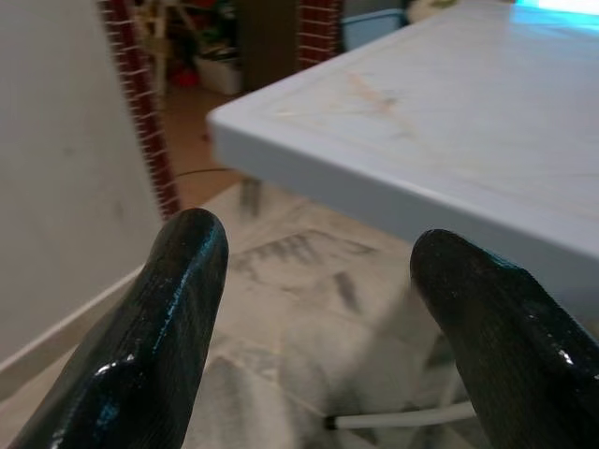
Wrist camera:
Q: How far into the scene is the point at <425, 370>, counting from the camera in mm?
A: 890 mm
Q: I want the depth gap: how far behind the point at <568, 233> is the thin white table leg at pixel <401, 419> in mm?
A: 557 mm
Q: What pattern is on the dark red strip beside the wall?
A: Thin, light horizontal lines
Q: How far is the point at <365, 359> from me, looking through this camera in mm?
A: 914 mm
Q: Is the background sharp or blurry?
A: Blurry
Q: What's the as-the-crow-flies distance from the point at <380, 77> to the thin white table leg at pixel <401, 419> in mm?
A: 667 mm
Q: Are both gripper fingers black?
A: Yes, both are black
